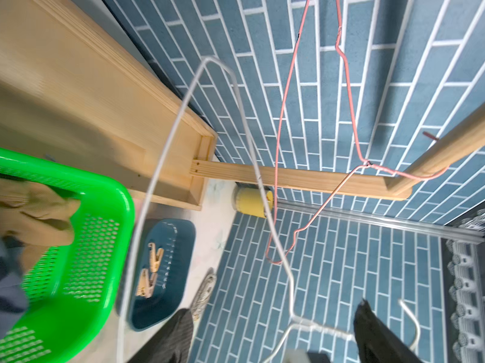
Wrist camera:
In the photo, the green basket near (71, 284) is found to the left of the gripper.
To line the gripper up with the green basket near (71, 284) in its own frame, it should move 0.35 m left and 0.20 m down.
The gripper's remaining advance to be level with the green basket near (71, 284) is 0.19 m.
